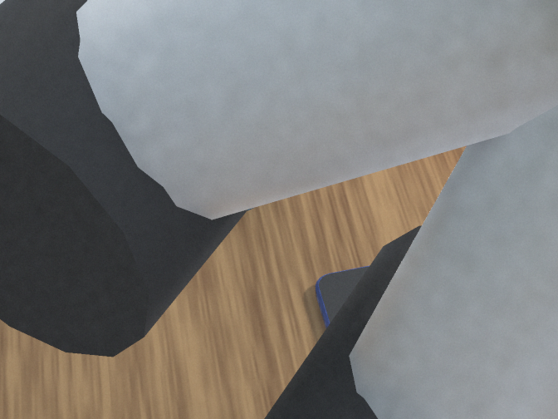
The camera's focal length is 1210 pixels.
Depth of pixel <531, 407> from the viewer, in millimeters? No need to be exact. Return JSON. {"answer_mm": 338}
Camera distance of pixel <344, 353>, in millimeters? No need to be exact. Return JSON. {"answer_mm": 418}
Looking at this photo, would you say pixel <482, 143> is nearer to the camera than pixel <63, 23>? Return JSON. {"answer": true}
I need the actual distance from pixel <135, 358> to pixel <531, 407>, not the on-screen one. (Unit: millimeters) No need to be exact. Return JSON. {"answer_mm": 335}
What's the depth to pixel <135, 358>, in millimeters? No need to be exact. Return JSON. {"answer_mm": 638}
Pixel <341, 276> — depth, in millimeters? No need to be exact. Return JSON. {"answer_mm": 660}
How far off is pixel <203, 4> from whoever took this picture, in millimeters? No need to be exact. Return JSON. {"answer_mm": 310}
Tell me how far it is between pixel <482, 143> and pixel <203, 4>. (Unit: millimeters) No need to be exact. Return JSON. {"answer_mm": 80}
